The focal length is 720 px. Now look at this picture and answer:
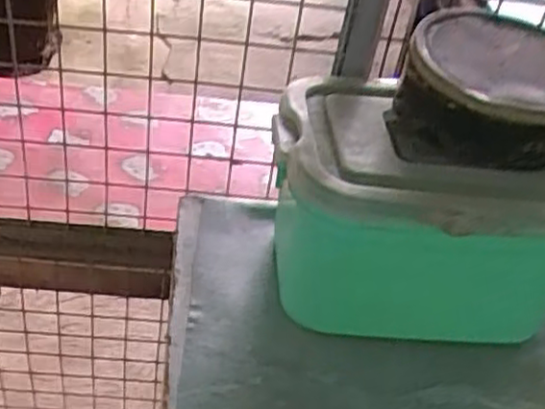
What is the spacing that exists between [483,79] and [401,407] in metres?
0.35

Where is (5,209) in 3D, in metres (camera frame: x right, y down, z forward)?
(-0.432, 0.007, 1.138)

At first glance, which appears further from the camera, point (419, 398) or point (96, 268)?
point (96, 268)

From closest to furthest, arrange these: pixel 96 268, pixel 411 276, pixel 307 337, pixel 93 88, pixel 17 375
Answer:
pixel 411 276 < pixel 307 337 < pixel 96 268 < pixel 17 375 < pixel 93 88

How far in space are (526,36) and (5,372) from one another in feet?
3.59

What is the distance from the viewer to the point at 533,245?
2.453 feet

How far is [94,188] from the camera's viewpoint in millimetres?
1188

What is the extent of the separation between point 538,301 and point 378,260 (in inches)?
8.01

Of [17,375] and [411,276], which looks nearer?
[411,276]

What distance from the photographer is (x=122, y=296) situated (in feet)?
4.04

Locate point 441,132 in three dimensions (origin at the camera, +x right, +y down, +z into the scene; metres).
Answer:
(0.176, -0.075, 0.800)

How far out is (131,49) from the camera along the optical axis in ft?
4.28

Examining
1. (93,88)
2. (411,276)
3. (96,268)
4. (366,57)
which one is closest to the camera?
(411,276)

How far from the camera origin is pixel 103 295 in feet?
4.04

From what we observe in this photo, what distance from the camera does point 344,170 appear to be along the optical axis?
29.27 inches

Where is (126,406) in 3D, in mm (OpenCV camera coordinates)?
(-307, 427, 1480)

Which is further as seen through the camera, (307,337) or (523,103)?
(307,337)

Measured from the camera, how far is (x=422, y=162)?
78.6cm

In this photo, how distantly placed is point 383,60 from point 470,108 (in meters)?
0.25

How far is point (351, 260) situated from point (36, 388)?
0.93m

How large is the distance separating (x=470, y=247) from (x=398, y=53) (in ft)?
1.23

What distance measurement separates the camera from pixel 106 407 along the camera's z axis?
1.48 m

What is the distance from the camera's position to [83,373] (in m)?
1.40
